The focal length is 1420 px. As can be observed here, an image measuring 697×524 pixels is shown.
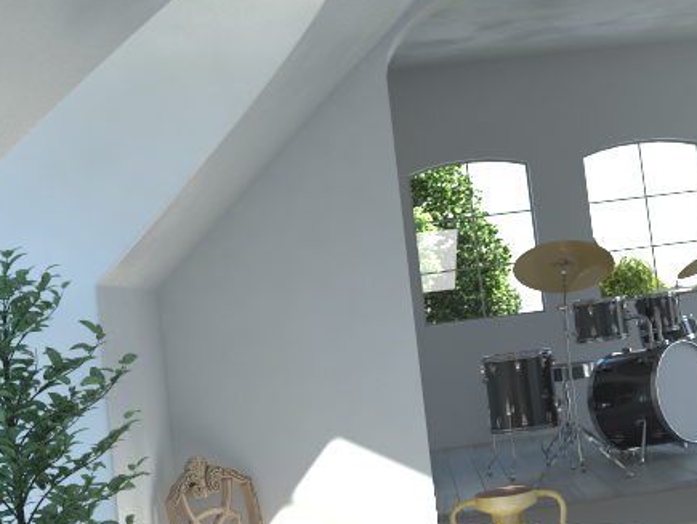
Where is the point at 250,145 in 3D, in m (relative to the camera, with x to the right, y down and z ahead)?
(-0.35, -0.43, 5.20)

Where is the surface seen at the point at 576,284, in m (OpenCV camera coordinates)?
(1.41, 0.14, 8.76)

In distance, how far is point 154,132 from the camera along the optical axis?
468cm

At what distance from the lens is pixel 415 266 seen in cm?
1107

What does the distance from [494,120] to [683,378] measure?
315cm

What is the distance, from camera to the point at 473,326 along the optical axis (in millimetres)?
11049

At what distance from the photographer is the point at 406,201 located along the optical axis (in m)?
11.1

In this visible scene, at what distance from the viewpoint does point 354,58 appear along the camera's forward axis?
18.7 feet

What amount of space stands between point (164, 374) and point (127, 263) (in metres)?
1.04

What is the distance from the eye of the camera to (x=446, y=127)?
1110cm

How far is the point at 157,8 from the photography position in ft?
9.89

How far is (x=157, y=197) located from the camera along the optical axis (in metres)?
4.76

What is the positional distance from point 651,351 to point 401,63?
10.7ft

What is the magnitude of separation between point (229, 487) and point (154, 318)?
730 mm

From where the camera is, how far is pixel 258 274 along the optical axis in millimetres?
5942

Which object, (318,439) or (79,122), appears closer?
(79,122)

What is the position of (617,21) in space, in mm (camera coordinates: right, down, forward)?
(1917, -1713, 9939)

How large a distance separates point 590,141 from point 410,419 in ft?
18.5

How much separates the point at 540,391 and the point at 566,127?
3.04 m

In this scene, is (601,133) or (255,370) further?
(601,133)

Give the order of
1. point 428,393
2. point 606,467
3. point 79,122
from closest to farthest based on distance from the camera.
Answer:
point 79,122 → point 606,467 → point 428,393

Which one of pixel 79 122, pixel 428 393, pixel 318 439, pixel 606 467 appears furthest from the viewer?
pixel 428 393

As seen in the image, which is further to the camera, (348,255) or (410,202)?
(410,202)
